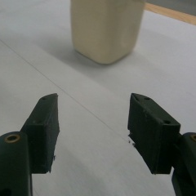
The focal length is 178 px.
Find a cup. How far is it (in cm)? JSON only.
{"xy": [105, 28], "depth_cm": 21.1}
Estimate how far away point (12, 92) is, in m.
0.228
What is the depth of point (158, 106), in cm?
8.4
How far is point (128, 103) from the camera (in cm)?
21.0
